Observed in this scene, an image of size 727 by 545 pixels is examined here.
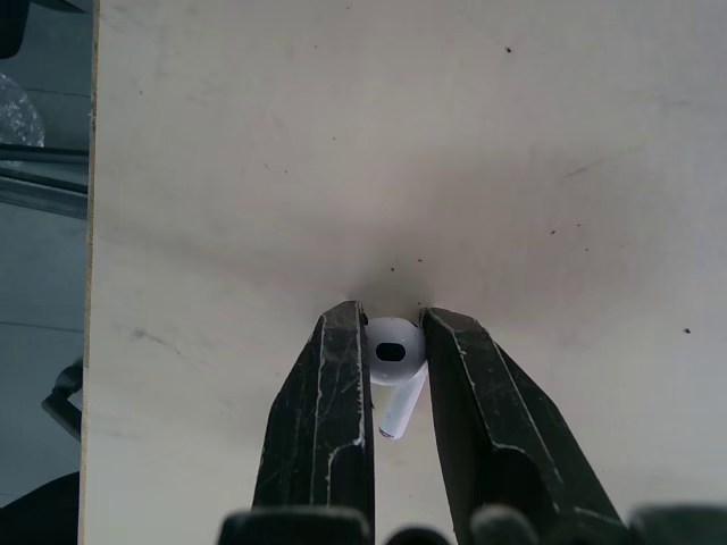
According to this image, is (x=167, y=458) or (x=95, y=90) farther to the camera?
(x=167, y=458)

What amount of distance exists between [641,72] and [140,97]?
95mm

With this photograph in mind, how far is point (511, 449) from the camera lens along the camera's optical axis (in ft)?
0.193

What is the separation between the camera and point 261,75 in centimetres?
8.4

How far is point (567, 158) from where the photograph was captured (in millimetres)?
86

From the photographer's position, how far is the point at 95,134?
0.288 ft

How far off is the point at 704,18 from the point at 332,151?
70 millimetres

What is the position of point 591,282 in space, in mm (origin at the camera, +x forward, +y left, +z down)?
(94, -48, 2)

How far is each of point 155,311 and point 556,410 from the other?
86 millimetres

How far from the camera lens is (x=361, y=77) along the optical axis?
0.272ft

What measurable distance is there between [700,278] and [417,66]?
0.074 metres

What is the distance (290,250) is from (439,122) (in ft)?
0.131

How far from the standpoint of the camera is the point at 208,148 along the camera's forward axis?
8.9cm

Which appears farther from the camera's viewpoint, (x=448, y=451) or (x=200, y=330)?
(x=200, y=330)

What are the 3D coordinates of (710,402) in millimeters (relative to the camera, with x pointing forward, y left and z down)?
(103, -81, 30)

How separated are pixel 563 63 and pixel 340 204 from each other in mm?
49

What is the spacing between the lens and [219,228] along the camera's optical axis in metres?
0.094

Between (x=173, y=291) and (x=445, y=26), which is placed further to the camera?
(x=173, y=291)

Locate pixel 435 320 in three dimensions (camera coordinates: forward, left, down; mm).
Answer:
(92, -14, 10)

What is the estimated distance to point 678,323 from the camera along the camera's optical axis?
0.316 ft

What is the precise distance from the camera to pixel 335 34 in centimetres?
8.1
